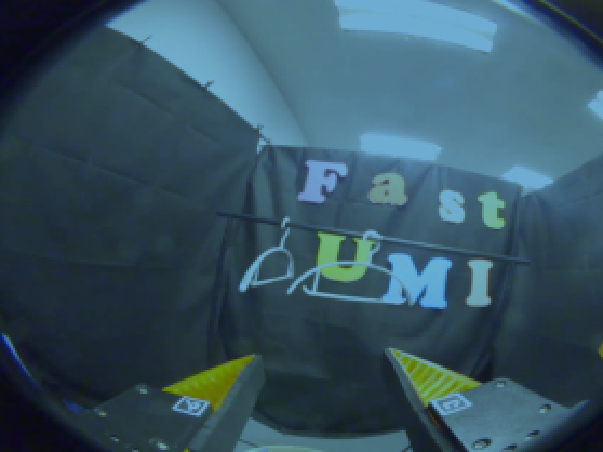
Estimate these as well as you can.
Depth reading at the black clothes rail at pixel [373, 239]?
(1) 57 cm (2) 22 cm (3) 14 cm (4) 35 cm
(1)

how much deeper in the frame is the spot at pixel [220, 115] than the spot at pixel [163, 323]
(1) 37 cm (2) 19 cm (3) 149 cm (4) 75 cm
(1)

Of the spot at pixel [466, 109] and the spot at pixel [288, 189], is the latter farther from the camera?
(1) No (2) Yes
(1)

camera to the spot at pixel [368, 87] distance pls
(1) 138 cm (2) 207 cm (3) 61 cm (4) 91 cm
(2)

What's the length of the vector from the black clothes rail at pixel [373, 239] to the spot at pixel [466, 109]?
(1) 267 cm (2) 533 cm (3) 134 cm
(1)

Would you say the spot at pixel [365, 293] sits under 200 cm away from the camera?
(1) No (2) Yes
(2)

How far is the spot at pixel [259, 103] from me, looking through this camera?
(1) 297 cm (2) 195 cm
(2)

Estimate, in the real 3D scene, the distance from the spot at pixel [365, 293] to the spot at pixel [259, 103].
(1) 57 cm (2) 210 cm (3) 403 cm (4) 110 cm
(2)

